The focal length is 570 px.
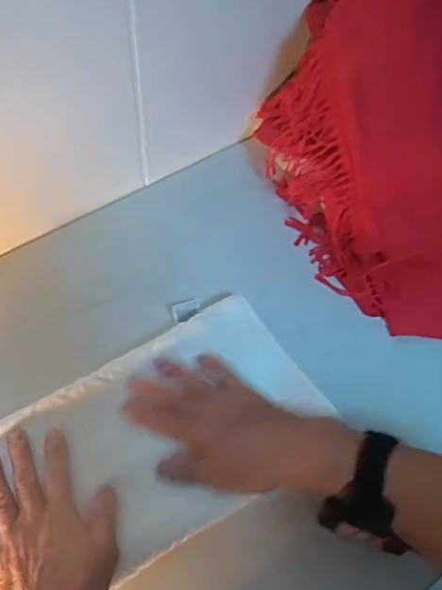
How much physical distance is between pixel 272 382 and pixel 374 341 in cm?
12.3

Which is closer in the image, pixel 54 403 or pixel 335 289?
pixel 54 403

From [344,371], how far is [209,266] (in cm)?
17.6

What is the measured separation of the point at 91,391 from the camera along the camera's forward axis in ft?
1.655

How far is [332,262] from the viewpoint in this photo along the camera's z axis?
620 millimetres

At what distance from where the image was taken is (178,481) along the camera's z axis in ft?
1.541

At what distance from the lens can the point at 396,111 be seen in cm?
54.6

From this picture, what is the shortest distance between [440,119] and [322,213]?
0.146 meters

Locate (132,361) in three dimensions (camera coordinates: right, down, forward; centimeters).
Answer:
(-8.3, 6.3, 52.7)

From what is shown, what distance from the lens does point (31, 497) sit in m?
0.442

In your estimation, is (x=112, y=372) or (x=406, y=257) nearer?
(x=112, y=372)

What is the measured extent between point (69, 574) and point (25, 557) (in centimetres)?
4.2

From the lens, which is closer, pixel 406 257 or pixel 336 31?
pixel 336 31

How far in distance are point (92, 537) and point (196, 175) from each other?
0.395 metres

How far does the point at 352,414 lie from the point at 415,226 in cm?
19.9

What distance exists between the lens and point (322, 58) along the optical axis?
0.559m

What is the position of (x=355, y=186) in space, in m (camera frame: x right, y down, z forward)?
(0.128, -0.102, 0.561)

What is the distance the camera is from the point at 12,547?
1.361ft

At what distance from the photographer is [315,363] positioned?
0.577m

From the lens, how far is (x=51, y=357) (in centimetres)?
54.4

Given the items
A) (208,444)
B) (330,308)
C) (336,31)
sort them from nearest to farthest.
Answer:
(208,444)
(336,31)
(330,308)

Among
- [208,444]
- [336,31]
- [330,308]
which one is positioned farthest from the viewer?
[330,308]

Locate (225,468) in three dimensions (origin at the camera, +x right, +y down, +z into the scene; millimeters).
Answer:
(4, 147, 471)
